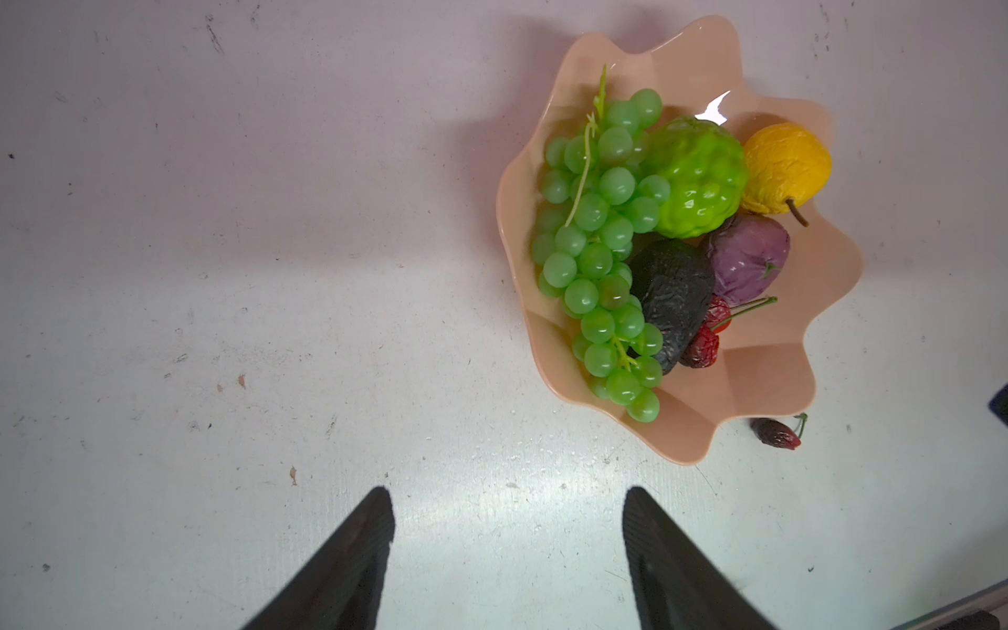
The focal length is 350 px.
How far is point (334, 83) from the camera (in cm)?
23.1
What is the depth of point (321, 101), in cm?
22.9
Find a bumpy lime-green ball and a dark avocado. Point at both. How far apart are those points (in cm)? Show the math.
Bumpy lime-green ball: at (698, 158), depth: about 20.3 cm
Dark avocado: at (673, 274), depth: about 22.1 cm
Offset in the image plane: about 6.1 cm
Depth offset = 22.1 - 20.3 = 1.8 cm
Total distance = sqrt(offset in the image plane^2 + depth offset^2) = sqrt(6.1^2 + 1.8^2) = 6.4 cm
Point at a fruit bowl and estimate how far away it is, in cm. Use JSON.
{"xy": [761, 381], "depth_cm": 24.3}
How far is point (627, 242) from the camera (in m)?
0.196
